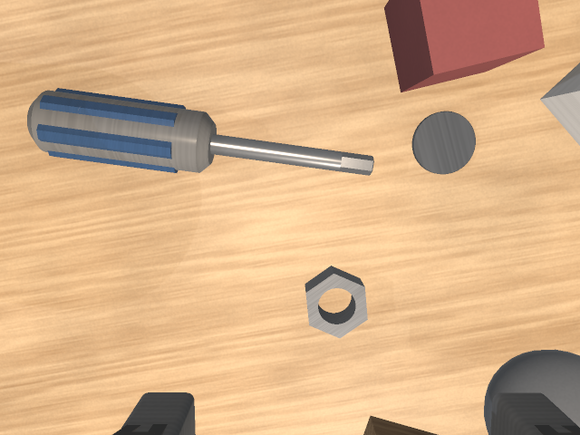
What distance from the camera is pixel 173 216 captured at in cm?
14.8

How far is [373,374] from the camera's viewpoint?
0.512 feet

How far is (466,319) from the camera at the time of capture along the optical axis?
0.15 m

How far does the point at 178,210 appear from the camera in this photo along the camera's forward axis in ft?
0.48

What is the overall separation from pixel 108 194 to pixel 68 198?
0.045 feet

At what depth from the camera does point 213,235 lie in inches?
5.85

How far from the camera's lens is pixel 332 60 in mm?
140

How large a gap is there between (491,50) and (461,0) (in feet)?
0.05

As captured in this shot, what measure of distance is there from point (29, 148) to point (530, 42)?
152 mm

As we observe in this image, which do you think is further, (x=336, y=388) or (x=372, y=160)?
(x=336, y=388)

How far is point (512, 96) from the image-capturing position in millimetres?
142

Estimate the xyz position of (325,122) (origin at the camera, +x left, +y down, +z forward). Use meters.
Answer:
(-0.012, -0.031, 0.143)

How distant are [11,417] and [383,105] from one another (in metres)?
0.17

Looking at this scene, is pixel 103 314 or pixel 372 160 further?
pixel 103 314

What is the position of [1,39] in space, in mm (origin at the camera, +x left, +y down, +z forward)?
(92, -57, 139)

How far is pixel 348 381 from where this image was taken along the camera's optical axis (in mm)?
156

